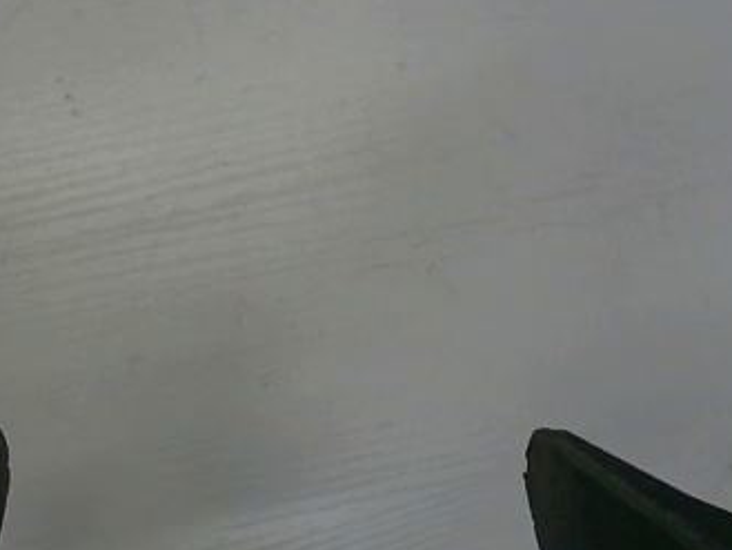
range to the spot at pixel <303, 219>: 25.8 cm
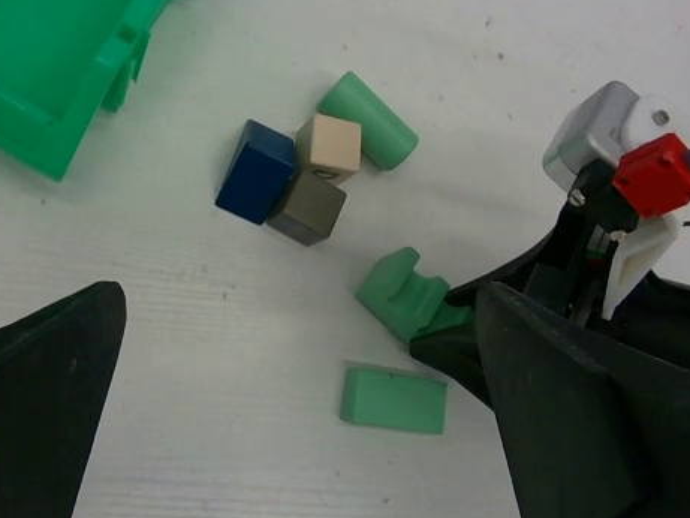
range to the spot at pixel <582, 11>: 47.1 cm
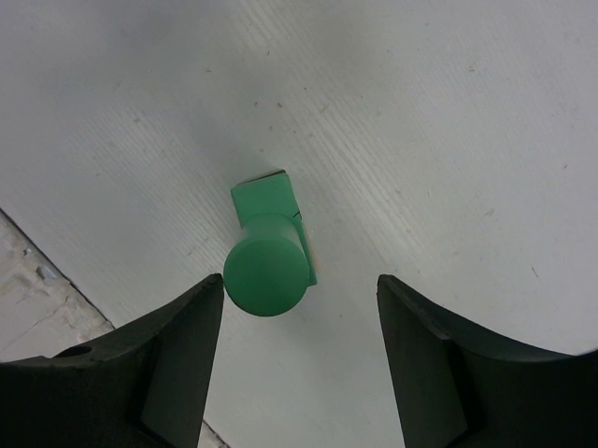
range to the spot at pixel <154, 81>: 23.3 cm
